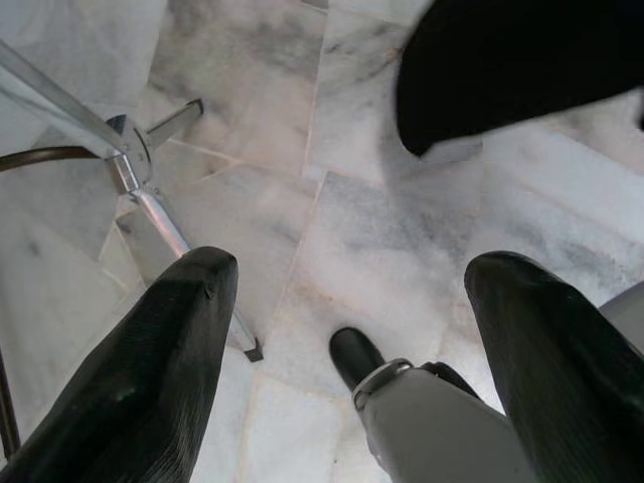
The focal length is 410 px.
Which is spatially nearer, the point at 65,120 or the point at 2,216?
the point at 65,120

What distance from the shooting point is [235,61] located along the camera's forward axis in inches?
29.20

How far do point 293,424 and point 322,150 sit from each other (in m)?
0.450

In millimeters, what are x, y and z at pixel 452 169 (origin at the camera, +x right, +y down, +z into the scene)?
(215, -125, 697)

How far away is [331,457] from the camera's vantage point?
62.7cm

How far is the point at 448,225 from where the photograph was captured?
0.681m

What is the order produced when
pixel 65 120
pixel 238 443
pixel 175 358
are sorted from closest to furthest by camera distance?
pixel 175 358
pixel 65 120
pixel 238 443

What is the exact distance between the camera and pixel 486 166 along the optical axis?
2.280 ft

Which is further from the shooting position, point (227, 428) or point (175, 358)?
point (227, 428)

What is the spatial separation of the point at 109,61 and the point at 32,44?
0.525 ft

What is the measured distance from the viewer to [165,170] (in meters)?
0.711

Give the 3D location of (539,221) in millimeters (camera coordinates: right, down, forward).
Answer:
(356, -35, 678)

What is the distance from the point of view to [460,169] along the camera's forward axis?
69.6 cm

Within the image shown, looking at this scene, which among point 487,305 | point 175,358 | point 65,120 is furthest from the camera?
point 65,120

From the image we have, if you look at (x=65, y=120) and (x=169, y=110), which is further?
(x=169, y=110)

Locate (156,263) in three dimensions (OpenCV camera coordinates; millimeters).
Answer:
(-283, 34, 685)

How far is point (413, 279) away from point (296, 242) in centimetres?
20.1

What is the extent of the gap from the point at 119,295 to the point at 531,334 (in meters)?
0.721

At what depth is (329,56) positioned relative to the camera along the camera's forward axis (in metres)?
0.739

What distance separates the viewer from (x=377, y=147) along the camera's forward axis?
709 mm

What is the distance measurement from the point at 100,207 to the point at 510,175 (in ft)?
2.313

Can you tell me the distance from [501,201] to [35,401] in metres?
0.828

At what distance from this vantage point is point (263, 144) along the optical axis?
0.715 m
